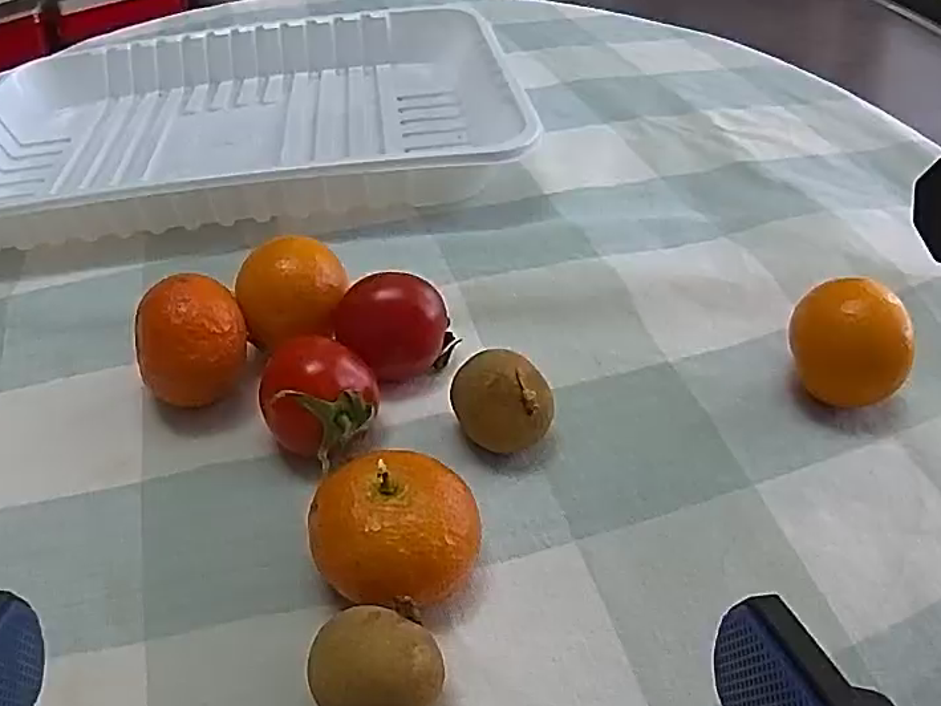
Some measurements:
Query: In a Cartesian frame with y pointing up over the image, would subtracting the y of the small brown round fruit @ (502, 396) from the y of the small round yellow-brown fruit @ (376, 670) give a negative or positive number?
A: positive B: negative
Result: B: negative
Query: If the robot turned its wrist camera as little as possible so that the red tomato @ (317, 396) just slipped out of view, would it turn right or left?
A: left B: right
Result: B: right
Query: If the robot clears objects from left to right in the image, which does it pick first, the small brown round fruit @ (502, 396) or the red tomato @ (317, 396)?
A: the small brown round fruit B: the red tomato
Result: B: the red tomato
